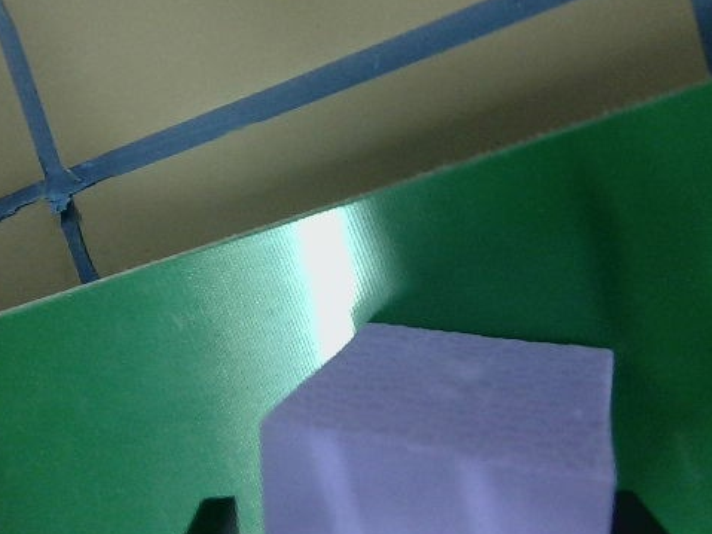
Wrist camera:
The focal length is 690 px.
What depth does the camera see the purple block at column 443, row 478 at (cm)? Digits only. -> 12.3
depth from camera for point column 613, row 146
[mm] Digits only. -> 149
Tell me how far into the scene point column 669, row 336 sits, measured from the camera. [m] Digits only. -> 0.153
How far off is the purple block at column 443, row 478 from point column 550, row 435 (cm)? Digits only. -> 2.2
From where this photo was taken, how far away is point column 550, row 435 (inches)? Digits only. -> 5.0
